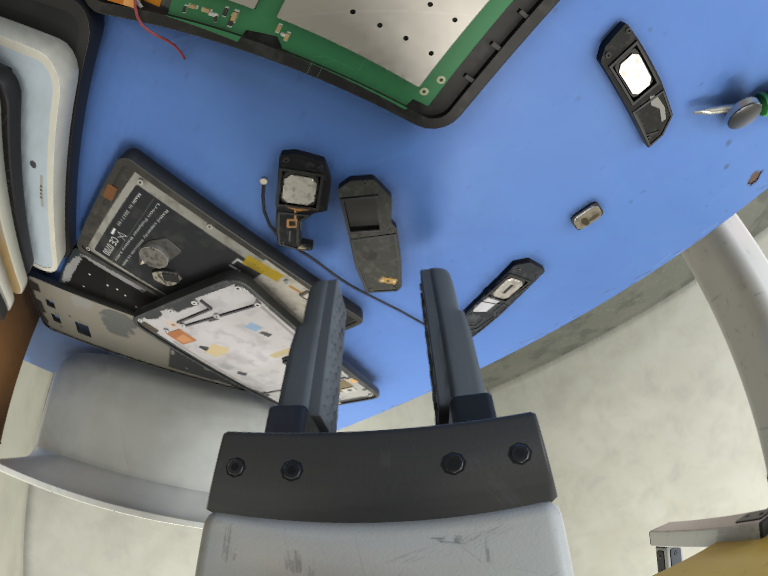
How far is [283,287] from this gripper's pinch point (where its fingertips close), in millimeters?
47

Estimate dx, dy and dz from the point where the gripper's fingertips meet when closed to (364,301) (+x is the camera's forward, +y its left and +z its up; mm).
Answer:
(42, 9, -5)

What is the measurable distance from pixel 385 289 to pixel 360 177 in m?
0.061

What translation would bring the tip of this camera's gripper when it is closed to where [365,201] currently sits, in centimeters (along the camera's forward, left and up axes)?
(-1.0, 0.5, 3.1)

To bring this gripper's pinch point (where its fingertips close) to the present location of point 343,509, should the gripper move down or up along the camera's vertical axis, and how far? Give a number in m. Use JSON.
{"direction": "down", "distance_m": 0.039}

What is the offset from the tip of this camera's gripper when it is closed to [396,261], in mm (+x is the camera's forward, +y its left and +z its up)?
(14, -6, 12)

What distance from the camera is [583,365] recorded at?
6.652ft

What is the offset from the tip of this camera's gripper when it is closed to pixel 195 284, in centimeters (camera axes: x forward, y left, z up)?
(0.8, 8.0, 0.3)

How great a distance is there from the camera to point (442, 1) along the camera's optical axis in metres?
0.062

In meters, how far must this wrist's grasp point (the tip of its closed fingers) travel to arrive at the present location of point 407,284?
0.034

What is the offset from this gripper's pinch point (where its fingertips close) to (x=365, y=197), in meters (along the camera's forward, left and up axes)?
(-0.015, 0.005, 0.031)

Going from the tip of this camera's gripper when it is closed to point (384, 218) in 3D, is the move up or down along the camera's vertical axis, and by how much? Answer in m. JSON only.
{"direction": "up", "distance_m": 0.026}

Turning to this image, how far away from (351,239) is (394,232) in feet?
0.054

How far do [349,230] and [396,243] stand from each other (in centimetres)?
1.9

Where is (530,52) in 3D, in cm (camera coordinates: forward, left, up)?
(7.7, -4.1, 6.5)

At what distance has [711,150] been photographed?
0.095m

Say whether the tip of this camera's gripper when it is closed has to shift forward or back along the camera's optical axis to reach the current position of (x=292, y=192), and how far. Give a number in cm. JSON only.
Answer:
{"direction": "back", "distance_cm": 1.9}

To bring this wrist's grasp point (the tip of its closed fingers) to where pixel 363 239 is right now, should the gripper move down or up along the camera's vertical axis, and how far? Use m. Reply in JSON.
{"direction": "up", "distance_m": 0.019}

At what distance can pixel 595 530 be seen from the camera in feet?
4.910

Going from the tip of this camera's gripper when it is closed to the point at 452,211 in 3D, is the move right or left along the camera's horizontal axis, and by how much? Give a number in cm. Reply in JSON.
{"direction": "right", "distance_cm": 2.6}
